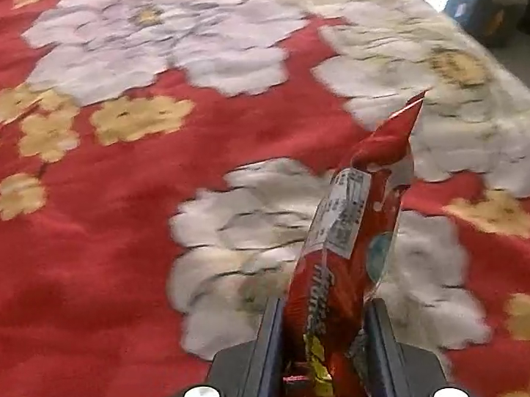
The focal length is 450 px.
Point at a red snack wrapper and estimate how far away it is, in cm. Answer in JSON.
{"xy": [351, 234], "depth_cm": 11.9}
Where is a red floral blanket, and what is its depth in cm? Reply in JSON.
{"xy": [62, 146], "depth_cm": 16.2}
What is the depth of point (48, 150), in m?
0.159
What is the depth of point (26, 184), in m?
0.146
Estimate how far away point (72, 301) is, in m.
0.125
